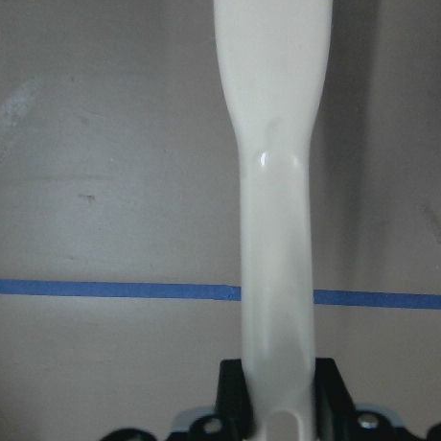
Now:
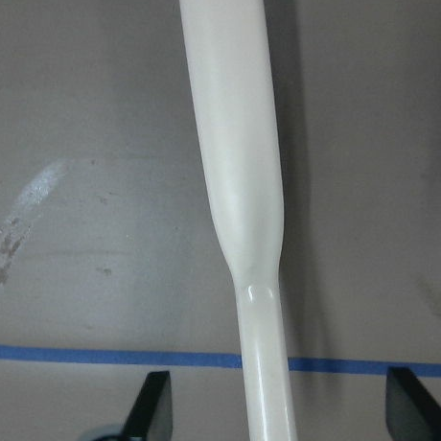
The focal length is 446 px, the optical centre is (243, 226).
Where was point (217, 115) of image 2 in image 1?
out of view
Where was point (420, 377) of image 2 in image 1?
[423, 309]
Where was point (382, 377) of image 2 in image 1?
[383, 309]
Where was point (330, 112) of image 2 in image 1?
out of view
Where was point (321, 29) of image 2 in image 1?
out of view
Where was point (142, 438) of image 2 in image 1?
on the gripper
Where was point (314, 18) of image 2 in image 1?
out of view
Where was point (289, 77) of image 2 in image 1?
out of view
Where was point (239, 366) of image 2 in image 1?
[225, 299]
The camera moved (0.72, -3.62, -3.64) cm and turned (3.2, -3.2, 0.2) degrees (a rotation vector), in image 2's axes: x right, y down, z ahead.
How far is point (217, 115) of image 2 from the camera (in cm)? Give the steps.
Same point in image 1: out of view, so can't triangulate
Depth by eye ~ 21.8 cm
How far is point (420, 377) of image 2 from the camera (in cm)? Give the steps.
Same point in image 1: (423, 309)
Lens distortion: small
Without the rotation = (423, 309) rotated by (-3.2, 3.2, -0.2) degrees = (455, 337)
Disparity in y = 337 - 377 = -40 px
Pixels from centre = 337 - 226 = 111 px
Depth = (focal length * move down - pixels from centre * move ahead) / disparity = (446 * (-3.62) - 111 * (-3.64)) / (-40) = (-1614.52 - (-404.04)) / (-40) = -1210.48 / (-40) = 30.3 cm
